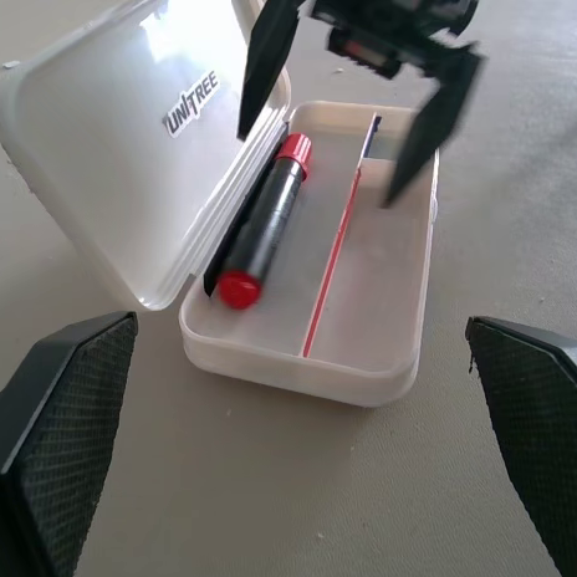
Estimate the red marker's real width, not how big it looks in the image. (Unit: cm) Leave out the unit.
Answer: 2
What distance separates the red marker from the camera, in cm? Leave out the unit.
Answer: 22
